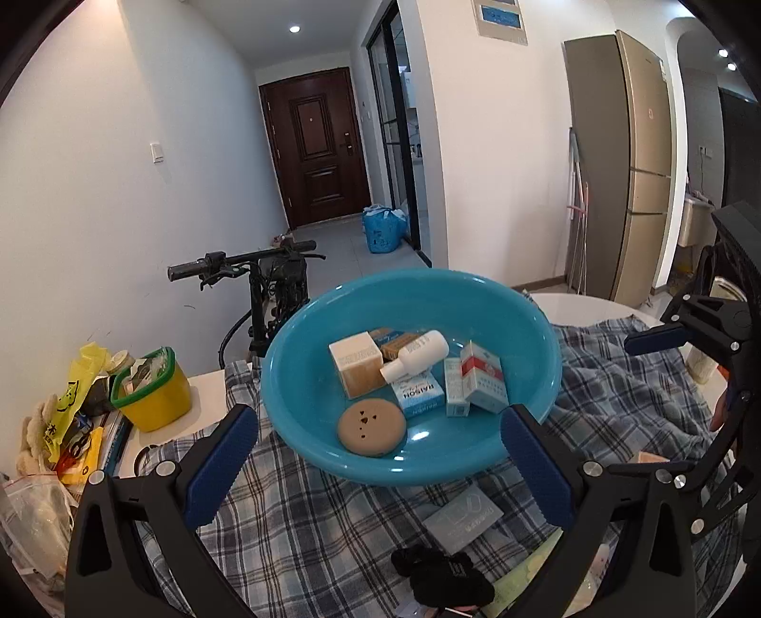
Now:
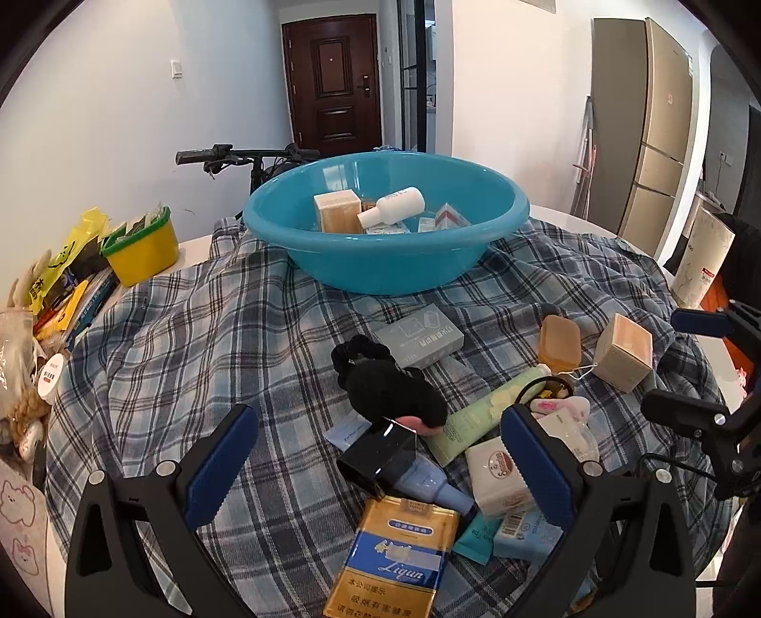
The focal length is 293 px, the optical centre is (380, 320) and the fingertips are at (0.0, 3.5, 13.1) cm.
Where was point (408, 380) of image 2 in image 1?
[464, 580]
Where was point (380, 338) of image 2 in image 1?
[429, 529]
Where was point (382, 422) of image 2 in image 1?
[445, 613]
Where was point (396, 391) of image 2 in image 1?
[455, 593]
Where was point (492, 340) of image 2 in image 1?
[527, 499]
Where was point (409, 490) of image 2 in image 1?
out of view
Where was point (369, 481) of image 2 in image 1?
out of view
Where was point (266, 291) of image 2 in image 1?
[305, 479]
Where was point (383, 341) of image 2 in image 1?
[432, 531]
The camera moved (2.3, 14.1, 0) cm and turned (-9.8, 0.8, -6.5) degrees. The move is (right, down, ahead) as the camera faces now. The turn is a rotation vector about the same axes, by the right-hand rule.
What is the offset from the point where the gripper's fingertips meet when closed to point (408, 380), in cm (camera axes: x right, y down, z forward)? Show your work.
In image 1: (464, 580)
Lens distortion: too large to triangulate
Depth ≈ 18.2 cm
Right of the camera = (x − centre x) × depth ÷ focal length = (408 − 380) × 18.2 ÷ 293 = 1.7 cm
Down from the camera = (y − centre y) × depth ÷ focal length = (380 − 320) × 18.2 ÷ 293 = 3.7 cm
From the fingertips = (right, down, depth) − fingertips = (1.7, 3.7, 18.2) − (0.0, 3.5, 13.1) = (1.7, 0.2, 5.1) cm
Between the fingers? no
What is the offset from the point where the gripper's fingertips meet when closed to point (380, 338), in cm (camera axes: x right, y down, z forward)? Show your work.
In image 1: (429, 529)
Lens distortion: too large to triangulate
Depth ≈ 24.7 cm
Right of the camera = (x − centre x) × depth ÷ focal length = (380 − 380) × 24.7 ÷ 293 = 0.0 cm
Down from the camera = (y − centre y) × depth ÷ focal length = (338 − 320) × 24.7 ÷ 293 = 1.5 cm
From the fingertips = (right, down, depth) − fingertips = (0.0, 1.5, 24.7) − (0.0, 3.5, 13.1) = (0.0, -2.0, 11.6) cm
Between the fingers? no
